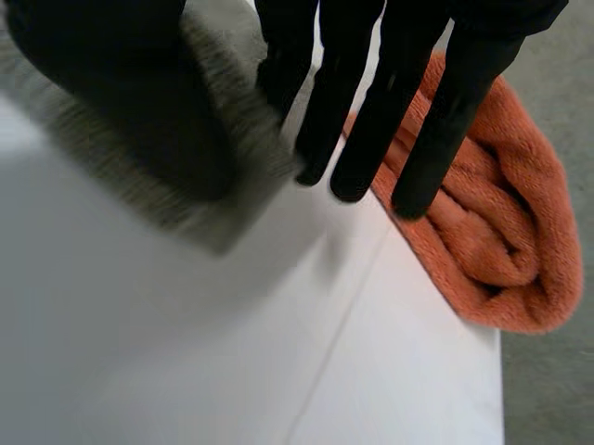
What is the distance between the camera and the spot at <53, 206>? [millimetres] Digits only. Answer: 108
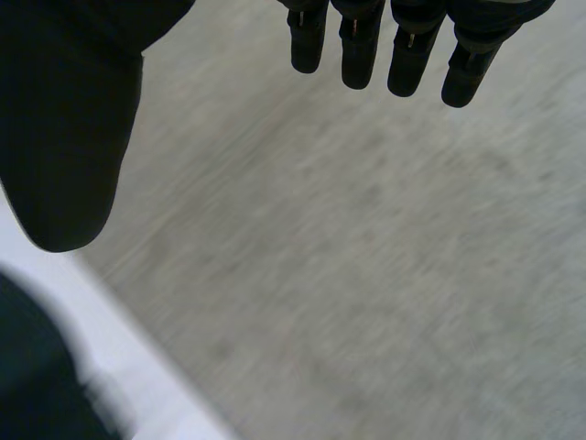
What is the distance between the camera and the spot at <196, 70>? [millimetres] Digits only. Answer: 591
